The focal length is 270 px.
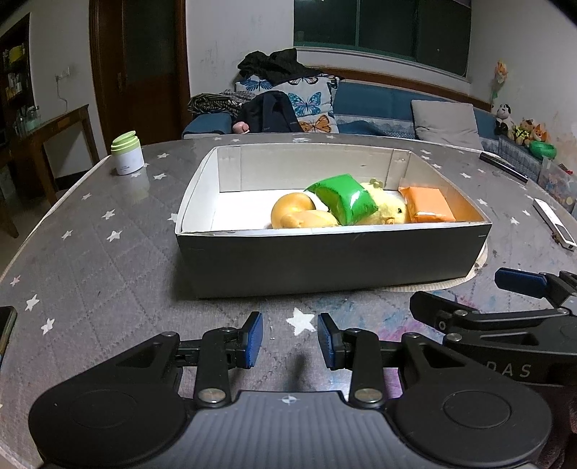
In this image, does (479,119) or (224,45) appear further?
(479,119)

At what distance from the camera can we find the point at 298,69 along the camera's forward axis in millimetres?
1434

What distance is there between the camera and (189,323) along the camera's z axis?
0.206 metres

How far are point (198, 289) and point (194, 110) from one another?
150.3 cm

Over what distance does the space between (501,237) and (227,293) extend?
377 millimetres

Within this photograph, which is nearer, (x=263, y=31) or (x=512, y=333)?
(x=512, y=333)

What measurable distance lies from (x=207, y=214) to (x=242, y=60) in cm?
187.6

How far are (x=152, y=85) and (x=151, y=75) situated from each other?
89 mm

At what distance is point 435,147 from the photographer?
602mm

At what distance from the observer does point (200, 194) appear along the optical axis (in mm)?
249

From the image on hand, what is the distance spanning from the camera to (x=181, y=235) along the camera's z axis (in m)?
0.175

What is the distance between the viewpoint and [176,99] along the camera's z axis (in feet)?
5.921

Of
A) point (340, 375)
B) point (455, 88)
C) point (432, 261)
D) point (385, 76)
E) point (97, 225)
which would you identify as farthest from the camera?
point (455, 88)

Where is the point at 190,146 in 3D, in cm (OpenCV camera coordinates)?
(-22.5, -24.1, 53.9)

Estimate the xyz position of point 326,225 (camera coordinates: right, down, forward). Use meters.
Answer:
(0.030, -0.024, 0.226)

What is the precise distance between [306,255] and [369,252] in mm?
49

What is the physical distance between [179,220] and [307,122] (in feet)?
4.963

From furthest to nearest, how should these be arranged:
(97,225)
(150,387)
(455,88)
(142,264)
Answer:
1. (455,88)
2. (97,225)
3. (142,264)
4. (150,387)

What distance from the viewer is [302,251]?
0.632 ft

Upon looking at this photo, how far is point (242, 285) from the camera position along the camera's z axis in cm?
21.3

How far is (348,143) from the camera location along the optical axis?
55.3 cm

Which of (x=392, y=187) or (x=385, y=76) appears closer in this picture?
(x=392, y=187)

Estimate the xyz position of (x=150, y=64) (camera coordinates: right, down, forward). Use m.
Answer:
(-1.163, -1.574, 1.577)
